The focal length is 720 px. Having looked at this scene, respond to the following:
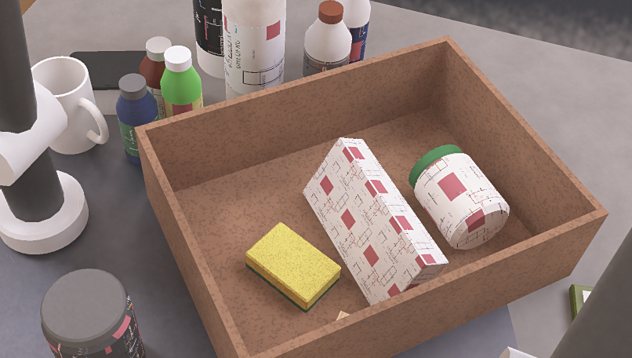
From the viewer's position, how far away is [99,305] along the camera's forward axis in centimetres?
62.6

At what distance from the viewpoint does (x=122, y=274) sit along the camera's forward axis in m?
0.79

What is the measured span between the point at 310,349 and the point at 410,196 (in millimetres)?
300

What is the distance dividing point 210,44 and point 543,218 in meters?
0.47

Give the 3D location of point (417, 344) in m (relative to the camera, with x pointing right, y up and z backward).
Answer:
(0.106, -0.173, -0.757)

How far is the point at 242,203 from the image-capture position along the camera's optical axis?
2.814 ft

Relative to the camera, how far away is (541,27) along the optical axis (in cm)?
237.6

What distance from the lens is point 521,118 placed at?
81.1 centimetres

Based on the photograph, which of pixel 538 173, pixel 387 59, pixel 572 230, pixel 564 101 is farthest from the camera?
pixel 564 101

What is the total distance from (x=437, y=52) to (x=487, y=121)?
0.11 meters

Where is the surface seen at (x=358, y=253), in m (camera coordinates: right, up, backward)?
(0.046, -0.080, -0.778)

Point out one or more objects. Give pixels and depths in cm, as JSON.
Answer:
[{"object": "bottle", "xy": [134, 111], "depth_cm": 82.3}, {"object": "box", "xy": [372, 223], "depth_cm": 76.4}, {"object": "sponge", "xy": [292, 267], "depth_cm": 77.6}, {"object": "jar", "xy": [91, 320], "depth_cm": 61.7}]

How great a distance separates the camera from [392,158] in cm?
91.8

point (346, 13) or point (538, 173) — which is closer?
point (538, 173)

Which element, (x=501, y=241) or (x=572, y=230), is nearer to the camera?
(x=572, y=230)

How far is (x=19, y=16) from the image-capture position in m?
0.60

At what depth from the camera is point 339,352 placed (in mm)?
672

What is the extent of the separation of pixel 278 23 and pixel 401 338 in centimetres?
38.7
